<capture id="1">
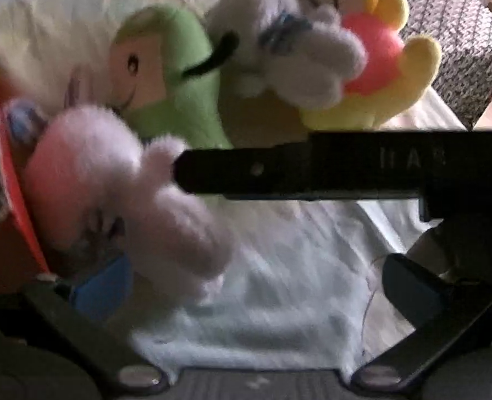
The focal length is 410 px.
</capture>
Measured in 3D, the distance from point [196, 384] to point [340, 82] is 24.3cm.
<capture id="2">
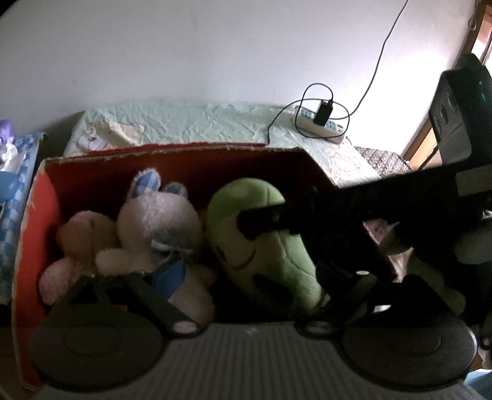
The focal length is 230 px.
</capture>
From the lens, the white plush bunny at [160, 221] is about 15.7cm away.
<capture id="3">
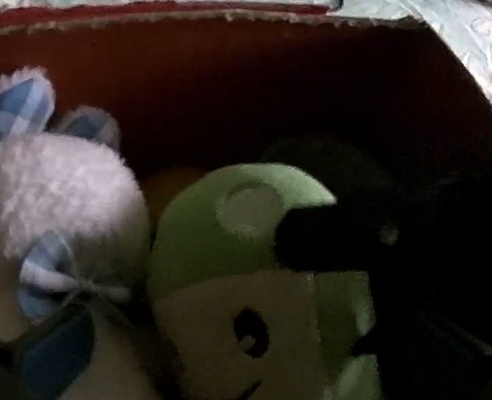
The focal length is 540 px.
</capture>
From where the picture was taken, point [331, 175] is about 26.1cm away.
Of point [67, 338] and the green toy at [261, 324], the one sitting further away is the green toy at [261, 324].
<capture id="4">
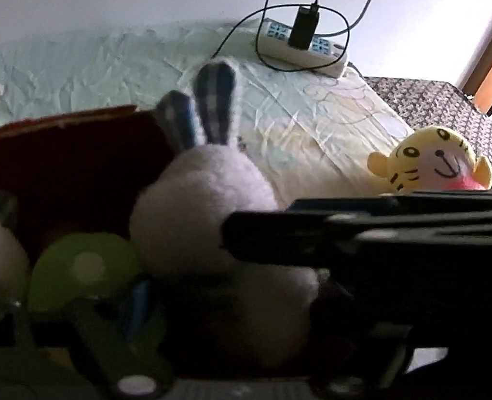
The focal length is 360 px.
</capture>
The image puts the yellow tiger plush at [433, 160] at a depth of 36.9cm.
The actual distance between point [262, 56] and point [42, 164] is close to 46.5cm.
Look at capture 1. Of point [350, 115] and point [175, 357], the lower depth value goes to point [175, 357].
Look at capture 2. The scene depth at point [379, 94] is 80.7cm.
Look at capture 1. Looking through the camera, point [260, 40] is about 26.8cm away.
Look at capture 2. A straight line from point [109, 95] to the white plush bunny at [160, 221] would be 51.2cm long.
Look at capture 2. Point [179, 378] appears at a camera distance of 3.9cm.
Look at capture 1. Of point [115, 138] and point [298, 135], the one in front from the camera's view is point [115, 138].
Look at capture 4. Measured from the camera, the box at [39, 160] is 19.9cm away.
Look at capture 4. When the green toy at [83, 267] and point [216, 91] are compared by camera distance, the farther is point [216, 91].
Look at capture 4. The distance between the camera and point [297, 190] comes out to 38.7cm.
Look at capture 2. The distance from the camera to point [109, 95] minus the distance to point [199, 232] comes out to 26.6cm.
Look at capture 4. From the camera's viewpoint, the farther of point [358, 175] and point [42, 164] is point [358, 175].
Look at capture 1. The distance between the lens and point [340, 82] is 26.6cm.
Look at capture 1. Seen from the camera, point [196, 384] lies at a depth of 6.1cm.
